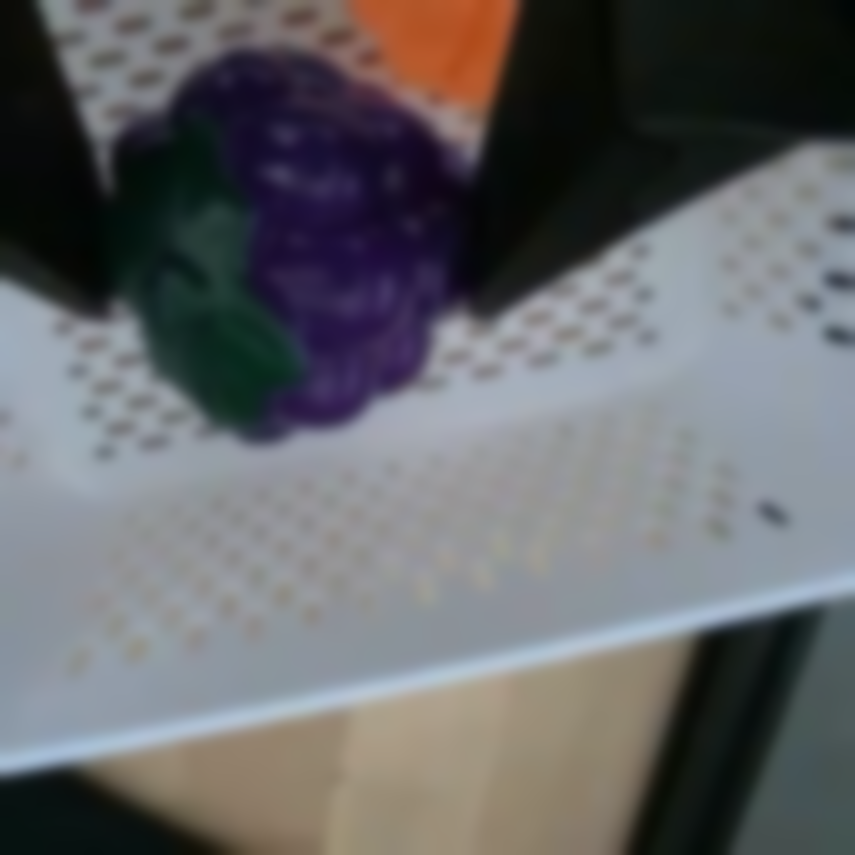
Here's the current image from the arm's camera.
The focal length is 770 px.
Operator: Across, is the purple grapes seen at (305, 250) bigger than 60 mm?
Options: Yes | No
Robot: No
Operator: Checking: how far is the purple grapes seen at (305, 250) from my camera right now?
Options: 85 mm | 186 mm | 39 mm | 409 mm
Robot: 85 mm
